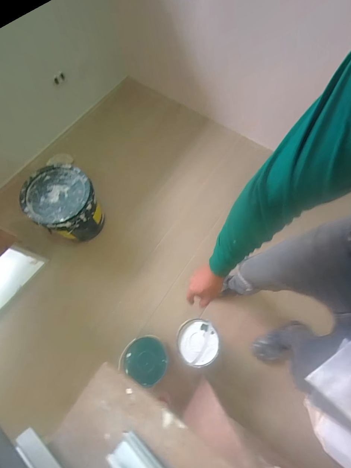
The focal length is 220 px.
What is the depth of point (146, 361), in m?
0.86
